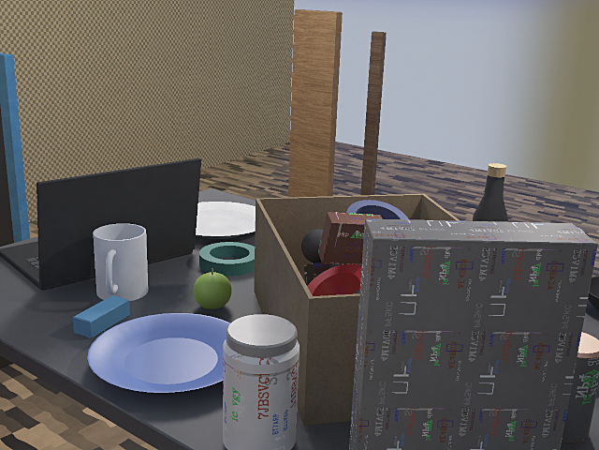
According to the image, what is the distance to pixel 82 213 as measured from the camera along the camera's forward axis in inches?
47.05

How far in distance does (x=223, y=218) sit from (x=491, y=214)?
0.633 m

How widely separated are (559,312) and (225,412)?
0.377 metres

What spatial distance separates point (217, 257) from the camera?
137.5 cm

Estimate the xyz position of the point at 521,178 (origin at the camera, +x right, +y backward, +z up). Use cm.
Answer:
(176.6, -561.2, 36.8)

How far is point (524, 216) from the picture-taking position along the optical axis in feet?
15.330

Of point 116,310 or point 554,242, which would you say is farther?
point 116,310

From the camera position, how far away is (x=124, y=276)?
1163 millimetres

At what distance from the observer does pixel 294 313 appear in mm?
897

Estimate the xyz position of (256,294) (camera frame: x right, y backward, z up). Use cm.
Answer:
(-7.3, -120.4, -11.9)

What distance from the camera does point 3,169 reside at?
96.72 inches

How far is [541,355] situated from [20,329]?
76.2 centimetres

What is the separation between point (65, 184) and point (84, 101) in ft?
11.270

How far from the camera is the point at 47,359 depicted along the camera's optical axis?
99.2cm

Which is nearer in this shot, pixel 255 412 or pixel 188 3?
pixel 255 412

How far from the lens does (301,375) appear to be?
34.08 inches

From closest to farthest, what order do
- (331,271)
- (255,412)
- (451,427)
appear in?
(451,427) < (255,412) < (331,271)
